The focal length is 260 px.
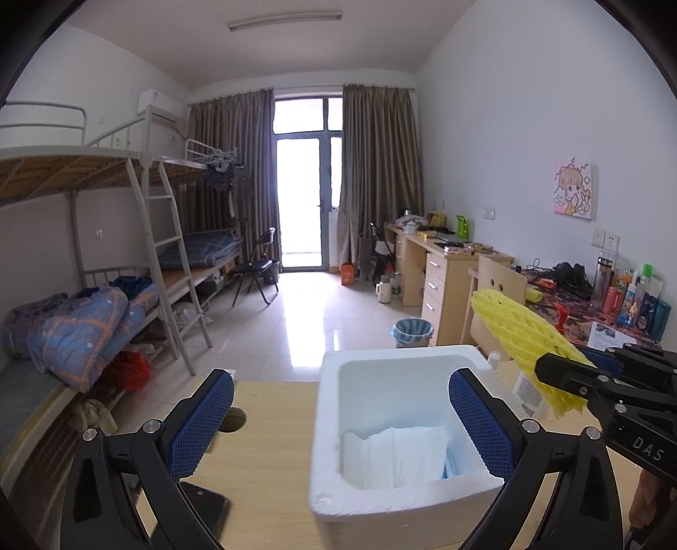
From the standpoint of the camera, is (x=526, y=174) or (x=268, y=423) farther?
(x=526, y=174)

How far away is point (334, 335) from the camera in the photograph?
2.086m

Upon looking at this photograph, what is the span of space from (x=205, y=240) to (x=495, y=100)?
3.413 m

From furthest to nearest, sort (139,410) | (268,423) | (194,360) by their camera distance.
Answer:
(194,360)
(139,410)
(268,423)

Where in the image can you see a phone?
[204, 517]

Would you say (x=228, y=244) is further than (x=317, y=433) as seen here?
Yes

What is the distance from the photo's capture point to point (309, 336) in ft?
6.784

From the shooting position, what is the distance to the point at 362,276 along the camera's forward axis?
3.331m

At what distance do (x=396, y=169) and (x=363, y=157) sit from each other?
1.598 feet

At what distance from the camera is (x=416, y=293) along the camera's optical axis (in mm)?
2503

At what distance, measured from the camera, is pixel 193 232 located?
327.7 cm

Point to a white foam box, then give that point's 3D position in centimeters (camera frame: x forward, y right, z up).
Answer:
[424,359], at (25.4, 8.6, -6.7)

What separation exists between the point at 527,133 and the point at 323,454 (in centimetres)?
194.8

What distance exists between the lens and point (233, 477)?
0.836 ft

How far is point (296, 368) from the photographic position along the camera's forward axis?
5.470 ft

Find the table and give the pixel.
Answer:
(271, 440)

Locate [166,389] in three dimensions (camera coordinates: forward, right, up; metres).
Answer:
(1.296, -1.092, -0.597)

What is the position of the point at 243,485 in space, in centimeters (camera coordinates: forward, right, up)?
(24.6, -12.2, -23.9)

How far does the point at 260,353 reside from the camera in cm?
181.1

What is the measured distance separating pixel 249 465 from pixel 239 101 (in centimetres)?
402.0
